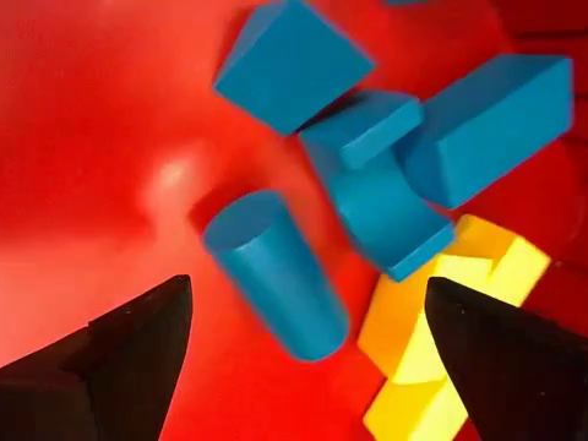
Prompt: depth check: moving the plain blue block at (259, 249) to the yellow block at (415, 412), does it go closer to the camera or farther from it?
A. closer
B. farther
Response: B.

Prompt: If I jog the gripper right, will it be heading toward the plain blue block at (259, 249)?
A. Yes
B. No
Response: B.

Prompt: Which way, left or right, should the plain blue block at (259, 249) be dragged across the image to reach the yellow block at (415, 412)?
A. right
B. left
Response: A.

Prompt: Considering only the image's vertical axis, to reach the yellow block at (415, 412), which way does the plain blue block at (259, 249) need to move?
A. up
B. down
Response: B.

